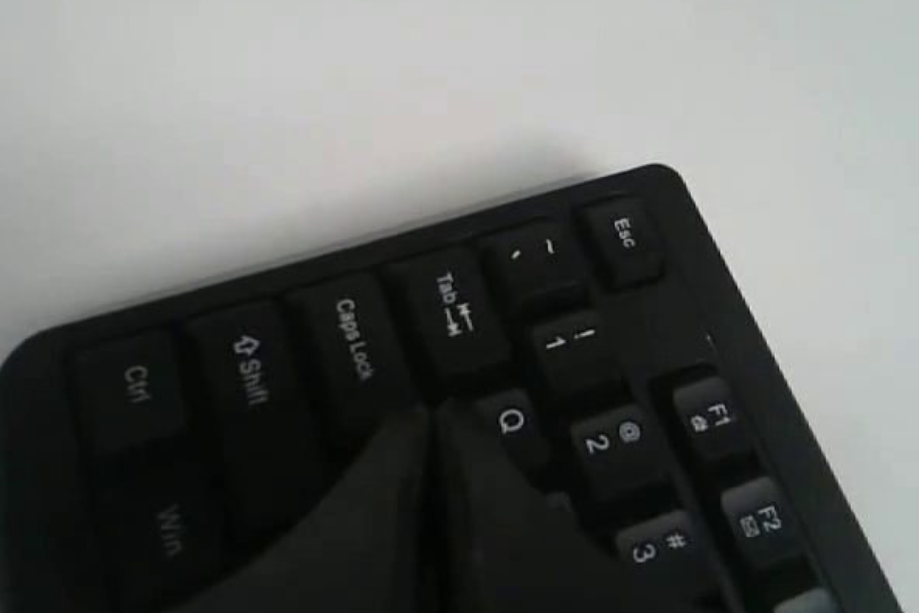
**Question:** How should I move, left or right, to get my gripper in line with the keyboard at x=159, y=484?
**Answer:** The keyboard at x=159, y=484? left.

